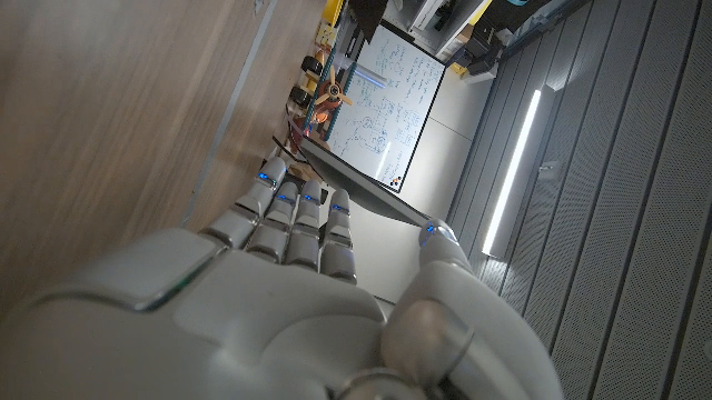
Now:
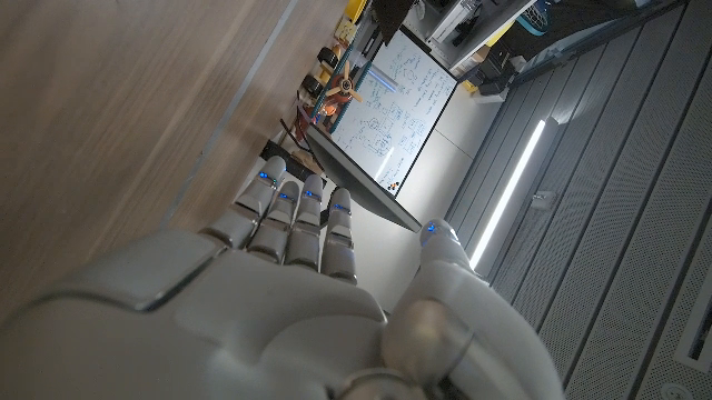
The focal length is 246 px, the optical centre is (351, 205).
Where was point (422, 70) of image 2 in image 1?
[408, 61]
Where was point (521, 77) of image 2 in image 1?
[509, 50]
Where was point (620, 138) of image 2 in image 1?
[621, 94]
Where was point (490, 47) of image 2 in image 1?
[473, 25]
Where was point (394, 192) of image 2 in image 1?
[397, 187]
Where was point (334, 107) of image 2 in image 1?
[325, 114]
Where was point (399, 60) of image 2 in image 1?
[384, 55]
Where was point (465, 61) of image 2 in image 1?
[450, 44]
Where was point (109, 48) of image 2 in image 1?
[61, 108]
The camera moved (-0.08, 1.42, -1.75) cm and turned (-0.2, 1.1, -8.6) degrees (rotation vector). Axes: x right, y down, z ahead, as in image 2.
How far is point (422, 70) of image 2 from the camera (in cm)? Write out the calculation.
Match in image 1: (408, 61)
Lens distortion: small, but non-square pixels can throw off triangulation
Estimated depth ≈ 214.0 cm
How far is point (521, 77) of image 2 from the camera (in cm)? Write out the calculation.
Match in image 1: (509, 50)
Lens distortion: small, but non-square pixels can throw off triangulation
Estimated depth ≈ 259.9 cm
